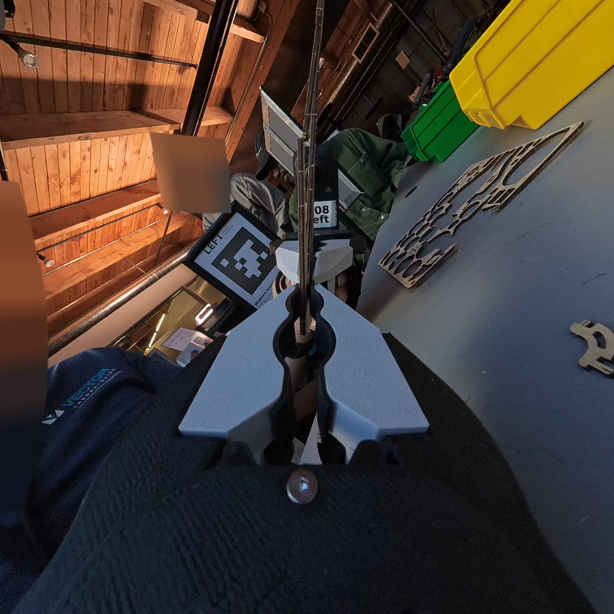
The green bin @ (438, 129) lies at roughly 53cm from the camera.
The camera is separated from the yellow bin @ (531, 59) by 24cm.
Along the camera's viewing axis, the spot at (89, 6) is 219cm out.
